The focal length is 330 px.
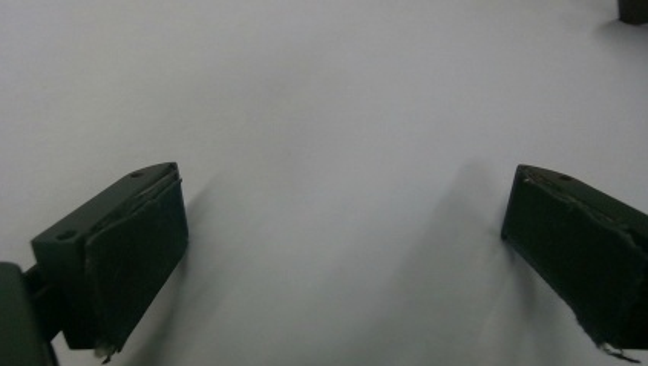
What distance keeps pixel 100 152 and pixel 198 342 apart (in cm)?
6.2

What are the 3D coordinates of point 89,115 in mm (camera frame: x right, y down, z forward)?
(-72, -21, 101)

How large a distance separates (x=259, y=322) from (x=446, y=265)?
0.163 ft

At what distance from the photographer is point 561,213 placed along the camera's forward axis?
0.071 m

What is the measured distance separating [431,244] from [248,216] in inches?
1.96

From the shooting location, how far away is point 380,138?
0.101 meters

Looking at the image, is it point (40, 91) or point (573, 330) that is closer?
point (573, 330)

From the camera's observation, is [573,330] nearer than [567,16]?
Yes

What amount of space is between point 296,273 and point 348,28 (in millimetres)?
90

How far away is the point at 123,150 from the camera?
97 millimetres

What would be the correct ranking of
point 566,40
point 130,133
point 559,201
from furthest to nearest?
point 566,40
point 130,133
point 559,201

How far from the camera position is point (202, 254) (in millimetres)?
86

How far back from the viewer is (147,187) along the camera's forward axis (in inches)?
2.92

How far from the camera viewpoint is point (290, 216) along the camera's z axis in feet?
0.298

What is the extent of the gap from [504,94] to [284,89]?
0.073m

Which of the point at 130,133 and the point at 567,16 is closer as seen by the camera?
the point at 130,133

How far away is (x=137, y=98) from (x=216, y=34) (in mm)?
37

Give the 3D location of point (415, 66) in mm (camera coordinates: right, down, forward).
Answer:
(32, -40, 115)

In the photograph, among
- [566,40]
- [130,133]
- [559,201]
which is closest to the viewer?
[559,201]

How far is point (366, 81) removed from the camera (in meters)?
0.110

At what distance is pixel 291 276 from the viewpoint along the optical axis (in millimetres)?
85

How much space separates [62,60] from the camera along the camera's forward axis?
110 mm

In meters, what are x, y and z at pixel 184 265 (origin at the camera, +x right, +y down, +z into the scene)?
(-0.036, 0.021, 0.085)
